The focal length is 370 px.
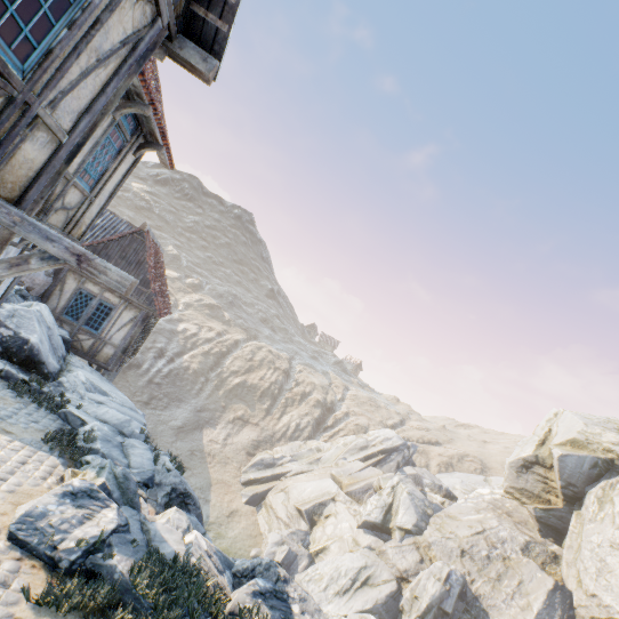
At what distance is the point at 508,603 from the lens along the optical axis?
21060 mm

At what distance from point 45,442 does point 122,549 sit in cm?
364

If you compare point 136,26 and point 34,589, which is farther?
point 34,589

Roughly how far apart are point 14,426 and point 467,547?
89.4 ft

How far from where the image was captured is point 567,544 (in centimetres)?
2308

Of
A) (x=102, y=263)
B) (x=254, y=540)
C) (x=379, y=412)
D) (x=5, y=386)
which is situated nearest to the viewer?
(x=102, y=263)

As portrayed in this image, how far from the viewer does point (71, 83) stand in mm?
3534

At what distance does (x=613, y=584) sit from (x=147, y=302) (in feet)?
87.7

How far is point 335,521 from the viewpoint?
28.6 meters

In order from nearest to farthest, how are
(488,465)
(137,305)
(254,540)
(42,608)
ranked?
(42,608)
(137,305)
(254,540)
(488,465)

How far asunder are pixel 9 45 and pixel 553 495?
3468 centimetres

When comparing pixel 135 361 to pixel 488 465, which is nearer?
pixel 135 361

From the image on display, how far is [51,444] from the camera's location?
781cm

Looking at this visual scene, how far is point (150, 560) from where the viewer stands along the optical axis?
5.60 m

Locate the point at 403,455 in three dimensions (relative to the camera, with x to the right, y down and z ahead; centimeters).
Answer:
(892, 1389, 3523)

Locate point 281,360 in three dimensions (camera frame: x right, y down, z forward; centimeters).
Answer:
(-461, 827, 5916)

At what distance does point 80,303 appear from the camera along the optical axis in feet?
49.0

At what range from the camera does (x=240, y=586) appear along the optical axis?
7.05 meters

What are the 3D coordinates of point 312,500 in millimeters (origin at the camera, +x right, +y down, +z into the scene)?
(196, 16085, 30894)

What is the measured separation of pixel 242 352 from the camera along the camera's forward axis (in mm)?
54583

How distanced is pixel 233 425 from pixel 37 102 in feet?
133

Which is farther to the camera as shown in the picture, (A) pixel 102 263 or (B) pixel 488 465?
(B) pixel 488 465

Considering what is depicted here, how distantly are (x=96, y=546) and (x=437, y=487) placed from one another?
3201cm
